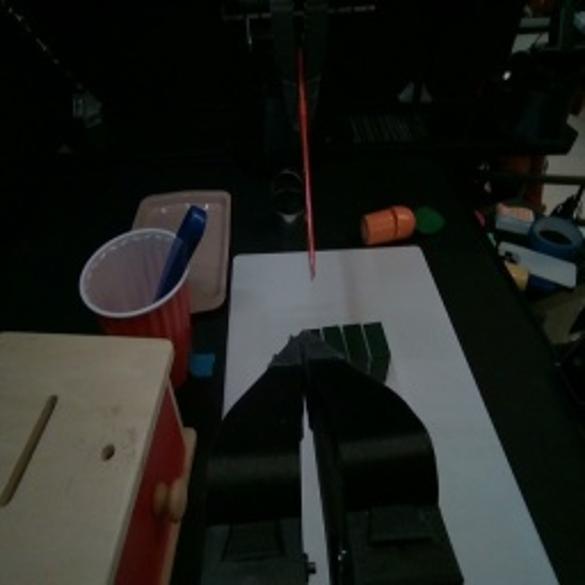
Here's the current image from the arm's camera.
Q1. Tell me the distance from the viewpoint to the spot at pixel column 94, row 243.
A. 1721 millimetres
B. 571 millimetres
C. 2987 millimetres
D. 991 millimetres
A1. B

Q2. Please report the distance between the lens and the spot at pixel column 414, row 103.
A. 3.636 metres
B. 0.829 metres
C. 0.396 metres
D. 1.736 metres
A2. B

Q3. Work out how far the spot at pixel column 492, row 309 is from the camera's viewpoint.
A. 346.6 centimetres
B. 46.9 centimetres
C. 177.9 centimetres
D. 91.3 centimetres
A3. B

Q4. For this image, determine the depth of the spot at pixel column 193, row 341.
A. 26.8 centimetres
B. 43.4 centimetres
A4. B

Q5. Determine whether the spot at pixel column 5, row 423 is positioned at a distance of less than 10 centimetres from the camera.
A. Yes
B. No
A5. B

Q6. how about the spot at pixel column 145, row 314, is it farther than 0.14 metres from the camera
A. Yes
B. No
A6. A

